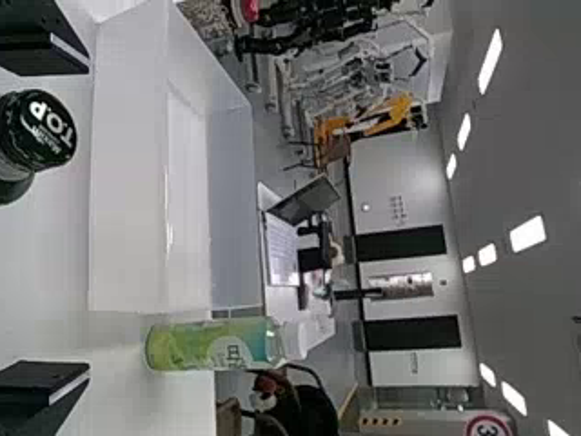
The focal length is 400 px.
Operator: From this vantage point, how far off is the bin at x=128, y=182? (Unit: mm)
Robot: 379
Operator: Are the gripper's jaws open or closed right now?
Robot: The gripper is open, with its two dark jaws well apart.
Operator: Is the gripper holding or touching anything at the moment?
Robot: No, the gripper doesn't appear to be holding or touching anything.
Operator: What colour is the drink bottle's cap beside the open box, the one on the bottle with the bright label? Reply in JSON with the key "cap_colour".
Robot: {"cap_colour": "white"}
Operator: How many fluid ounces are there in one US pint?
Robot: One US pint is 16 US fluid ounces.
